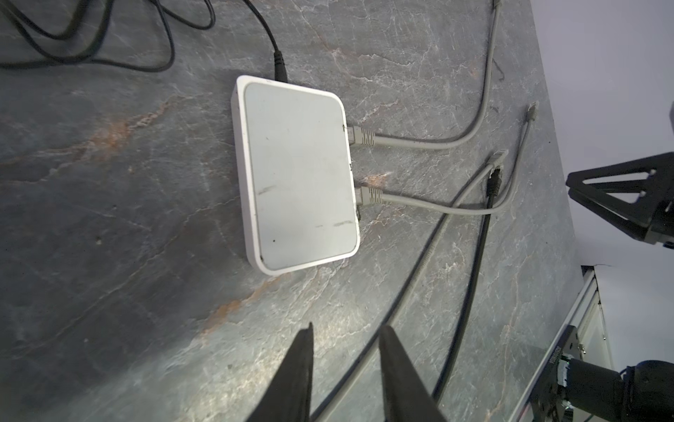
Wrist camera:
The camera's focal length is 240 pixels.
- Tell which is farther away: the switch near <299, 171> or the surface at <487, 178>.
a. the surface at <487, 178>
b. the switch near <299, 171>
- a.
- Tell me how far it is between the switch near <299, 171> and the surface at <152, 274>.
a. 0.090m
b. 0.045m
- a.
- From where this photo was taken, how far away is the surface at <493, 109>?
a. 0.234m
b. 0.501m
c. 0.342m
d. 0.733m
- c.
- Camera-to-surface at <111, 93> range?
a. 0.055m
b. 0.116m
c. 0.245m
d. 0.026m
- b.
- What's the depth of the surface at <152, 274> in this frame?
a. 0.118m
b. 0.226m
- a.
